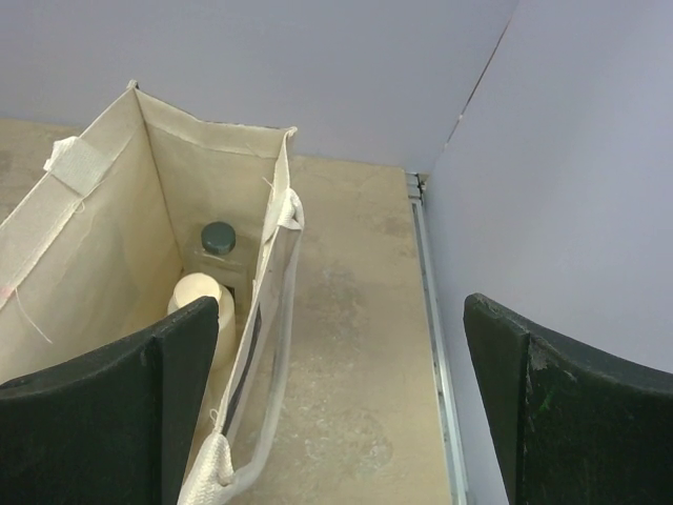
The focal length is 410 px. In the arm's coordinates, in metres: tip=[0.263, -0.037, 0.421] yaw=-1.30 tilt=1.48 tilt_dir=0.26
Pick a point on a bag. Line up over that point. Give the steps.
Bag: pixel (105, 242)
Where the gripper would land: (284, 462)
Gap right in the picture ~ -0.174 m
Gap up in the picture ~ 0.136 m
Picture right, in the arm's axes = (cos(yaw), sin(yaw)) = (cos(-1.30), sin(-1.30)) = (0.267, -0.964)
Picture up, in the arm's axes = (-sin(yaw), cos(yaw)) = (0.964, 0.267)
Move = gap right * picture right + gap up * picture up = -0.174 * (0.267, -0.964) + 0.136 * (0.964, 0.267) = (0.085, 0.204) m
Target = tip + move = (0.263, -0.037) + (0.085, 0.204) = (0.348, 0.167) m
Distance to move = sqrt(0.085**2 + 0.204**2) = 0.221 m
Lined up before moving (within 0.02 m)? 0.221 >= 0.02, so no
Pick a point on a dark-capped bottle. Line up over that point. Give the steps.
Dark-capped bottle: pixel (218, 238)
Where the gripper would land: (284, 462)
Gap right in the picture ~ -0.092 m
Gap up in the picture ~ 0.188 m
Picture right, in the arm's axes = (cos(yaw), sin(yaw)) = (cos(-1.30), sin(-1.30)) = (0.267, -0.964)
Picture up, in the arm's axes = (-sin(yaw), cos(yaw)) = (0.964, 0.267)
Move = gap right * picture right + gap up * picture up = -0.092 * (0.267, -0.964) + 0.188 * (0.964, 0.267) = (0.157, 0.139) m
Target = tip + move = (0.263, -0.037) + (0.157, 0.139) = (0.420, 0.102) m
Distance to move = sqrt(0.157**2 + 0.139**2) = 0.210 m
Lined up before moving (within 0.02 m)? 0.210 >= 0.02, so no
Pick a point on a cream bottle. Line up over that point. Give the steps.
Cream bottle: pixel (196, 285)
Where the gripper would land: (284, 462)
Gap right in the picture ~ -0.109 m
Gap up in the picture ~ 0.142 m
Picture right, in the arm's axes = (cos(yaw), sin(yaw)) = (cos(-1.30), sin(-1.30)) = (0.267, -0.964)
Picture up, in the arm's axes = (-sin(yaw), cos(yaw)) = (0.964, 0.267)
Move = gap right * picture right + gap up * picture up = -0.109 * (0.267, -0.964) + 0.142 * (0.964, 0.267) = (0.108, 0.143) m
Target = tip + move = (0.263, -0.037) + (0.108, 0.143) = (0.371, 0.106) m
Distance to move = sqrt(0.108**2 + 0.143**2) = 0.179 m
Lined up before moving (within 0.02 m)? 0.179 >= 0.02, so no
